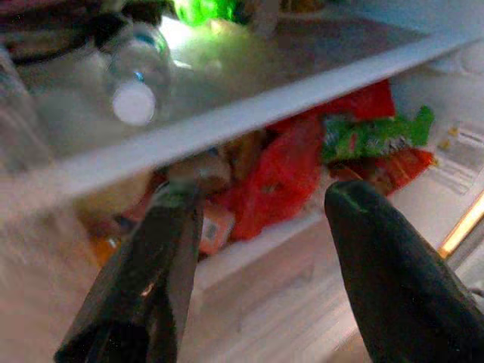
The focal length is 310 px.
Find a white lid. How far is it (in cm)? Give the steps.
Pixel: (133, 100)
Edges: (133, 81), (133, 125)
Size in pixels = 125 - 81 = 44 px
True size ≈ 3.2 cm
Depth = focal length · true size / size in pixels = 310 · 3.2 / 44 = 22.5 cm
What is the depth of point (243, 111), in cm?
26.9
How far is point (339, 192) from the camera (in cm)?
9.5
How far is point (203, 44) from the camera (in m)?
0.402
